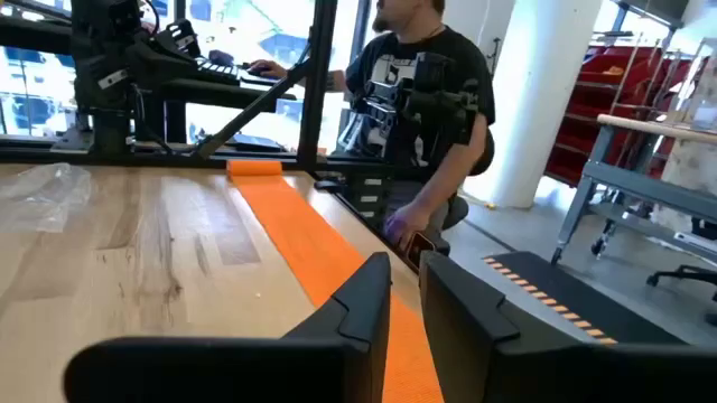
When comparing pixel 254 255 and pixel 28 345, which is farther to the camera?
pixel 254 255

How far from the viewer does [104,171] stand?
20.86 inches

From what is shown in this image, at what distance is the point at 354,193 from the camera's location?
909 mm

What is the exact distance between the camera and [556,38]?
9.177 feet

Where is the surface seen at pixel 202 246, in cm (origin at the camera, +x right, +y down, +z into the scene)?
(-17.7, 4.6, 40.0)

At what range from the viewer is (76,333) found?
267 mm

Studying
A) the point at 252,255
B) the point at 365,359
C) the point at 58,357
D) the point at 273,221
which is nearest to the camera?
the point at 365,359

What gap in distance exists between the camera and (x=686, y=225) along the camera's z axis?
79.29 inches

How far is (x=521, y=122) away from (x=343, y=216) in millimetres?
2951

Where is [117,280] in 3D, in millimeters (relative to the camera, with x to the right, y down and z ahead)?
(-223, 69, 327)

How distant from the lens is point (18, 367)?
0.769 ft

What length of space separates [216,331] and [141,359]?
29.0 centimetres

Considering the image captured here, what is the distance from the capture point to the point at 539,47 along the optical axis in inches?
112.58

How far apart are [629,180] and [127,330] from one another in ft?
8.121

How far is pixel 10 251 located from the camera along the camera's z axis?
333 mm

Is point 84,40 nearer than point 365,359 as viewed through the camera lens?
No

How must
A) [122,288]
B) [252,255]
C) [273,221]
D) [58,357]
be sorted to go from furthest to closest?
1. [273,221]
2. [252,255]
3. [122,288]
4. [58,357]

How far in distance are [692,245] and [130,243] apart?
2523mm

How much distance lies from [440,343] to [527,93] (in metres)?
3.337

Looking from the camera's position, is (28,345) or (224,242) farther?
(224,242)

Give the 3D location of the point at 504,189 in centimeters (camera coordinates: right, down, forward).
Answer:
(129.7, -14.0, 328.2)

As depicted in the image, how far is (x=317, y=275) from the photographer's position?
1.300ft

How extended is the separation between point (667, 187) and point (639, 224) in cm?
24.7
